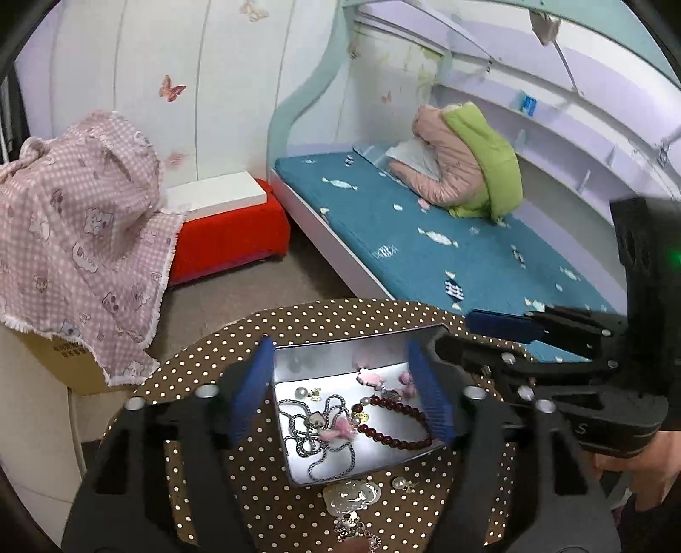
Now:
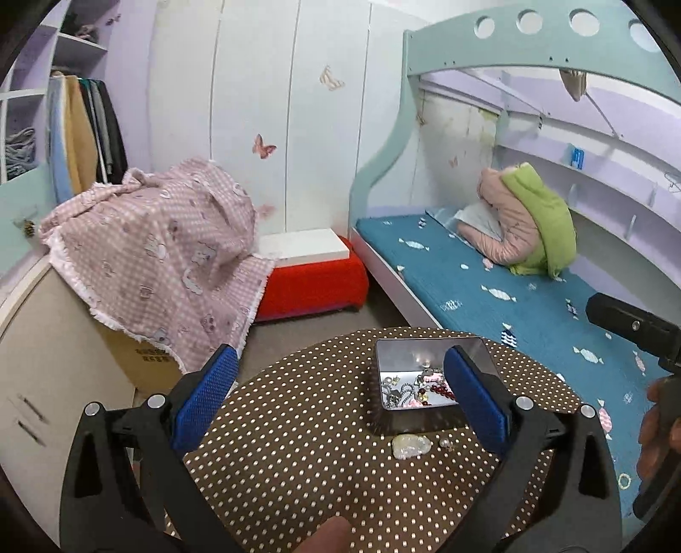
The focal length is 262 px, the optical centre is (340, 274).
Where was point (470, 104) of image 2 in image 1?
[412, 41]
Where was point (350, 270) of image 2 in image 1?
[269, 216]
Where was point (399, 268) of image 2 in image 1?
[323, 211]
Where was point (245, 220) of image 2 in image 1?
[148, 173]
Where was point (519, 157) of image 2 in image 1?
[462, 97]
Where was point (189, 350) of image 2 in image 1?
[96, 339]
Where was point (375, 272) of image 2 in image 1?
[296, 216]
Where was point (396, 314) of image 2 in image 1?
[323, 262]
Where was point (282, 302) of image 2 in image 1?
[196, 259]
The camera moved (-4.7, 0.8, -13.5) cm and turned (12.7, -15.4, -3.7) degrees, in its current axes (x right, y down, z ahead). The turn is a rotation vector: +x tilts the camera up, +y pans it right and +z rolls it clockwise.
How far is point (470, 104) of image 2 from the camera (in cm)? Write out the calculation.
In image 1: (412, 41)
Lens distortion: too large to triangulate
Depth by eye: about 134.7 cm
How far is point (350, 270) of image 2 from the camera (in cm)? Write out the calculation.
In image 1: (269, 216)
Lens distortion: small
Without the rotation = (269, 216) rotated by (-12.7, 15.4, 3.7) degrees = (344, 274)
Parallax in x = 344 - 350 = -6 px, too small to triangulate
Depth by eye: about 131.7 cm
